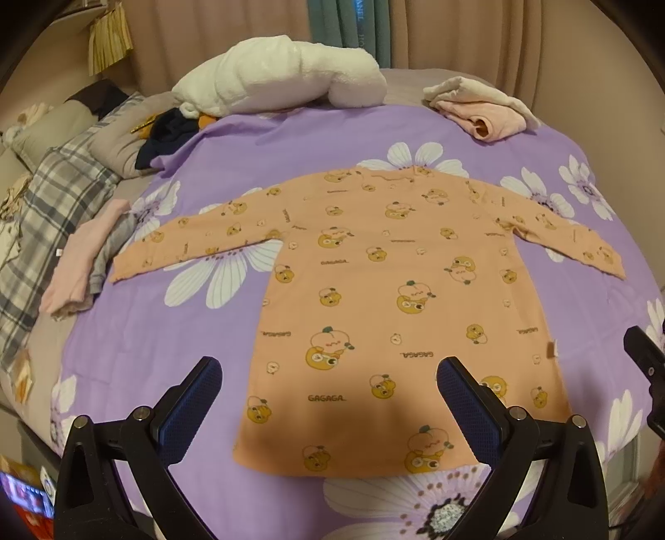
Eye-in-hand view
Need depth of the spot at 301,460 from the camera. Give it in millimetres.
190 millimetres.
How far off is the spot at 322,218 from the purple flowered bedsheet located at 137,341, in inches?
12.9 inches.
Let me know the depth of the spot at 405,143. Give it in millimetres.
486 millimetres.
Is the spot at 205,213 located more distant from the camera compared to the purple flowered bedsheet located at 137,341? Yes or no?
Yes.
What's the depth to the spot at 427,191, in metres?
0.399 metres.
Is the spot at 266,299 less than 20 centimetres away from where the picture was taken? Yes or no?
No.
